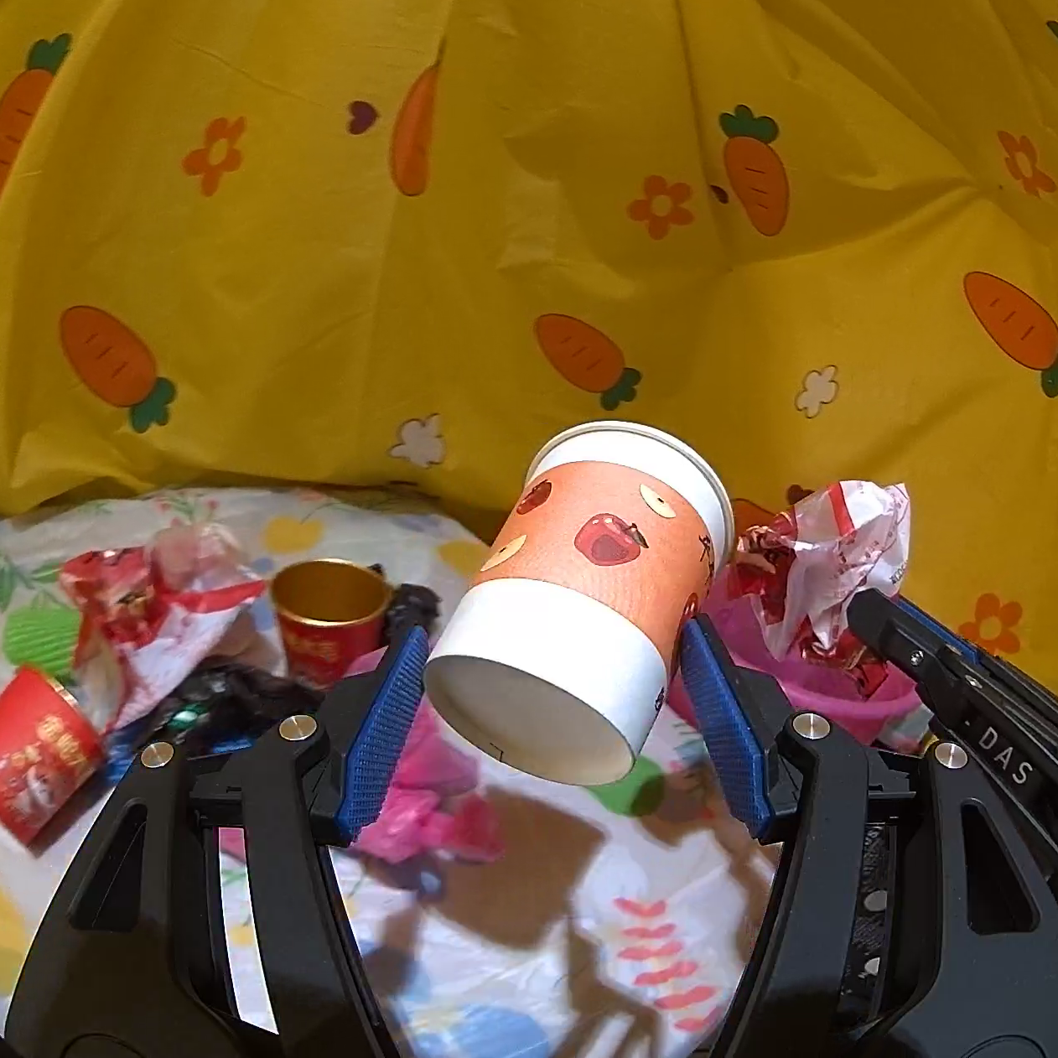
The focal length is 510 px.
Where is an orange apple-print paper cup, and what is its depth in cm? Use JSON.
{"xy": [550, 666], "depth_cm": 9.2}
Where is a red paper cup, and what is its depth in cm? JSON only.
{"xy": [331, 605], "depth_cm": 30.7}
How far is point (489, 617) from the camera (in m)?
0.10
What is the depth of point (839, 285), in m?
0.52
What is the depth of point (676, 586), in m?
0.12
